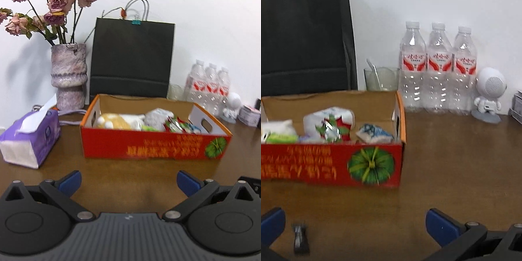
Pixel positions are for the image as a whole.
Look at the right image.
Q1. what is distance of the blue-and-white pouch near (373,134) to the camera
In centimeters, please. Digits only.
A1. 38.0

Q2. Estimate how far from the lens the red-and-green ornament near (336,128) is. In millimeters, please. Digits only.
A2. 345

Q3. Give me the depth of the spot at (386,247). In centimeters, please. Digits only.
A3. 19.6

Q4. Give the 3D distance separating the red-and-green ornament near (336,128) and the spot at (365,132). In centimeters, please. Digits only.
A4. 6.6

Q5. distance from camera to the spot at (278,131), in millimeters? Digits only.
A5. 346

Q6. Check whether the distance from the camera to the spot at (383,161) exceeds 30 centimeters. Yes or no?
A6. No

